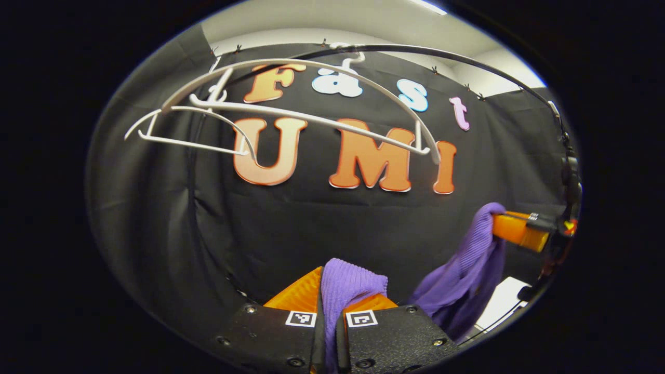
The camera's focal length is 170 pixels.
Prompt: Does the spot at pixel column 244, row 191 sit beyond the 40 cm mark from the camera?
Response: Yes.

Prompt: Does the spot at pixel column 197, row 243 sit beyond the 20 cm mark from the camera?
Response: Yes.

Prompt: Does the spot at pixel column 425, row 222 sit beyond the 30 cm mark from the camera?
Response: Yes.

Prompt: Does the spot at pixel column 408, row 225 sit beyond the 100 cm mark from the camera?
Response: No.

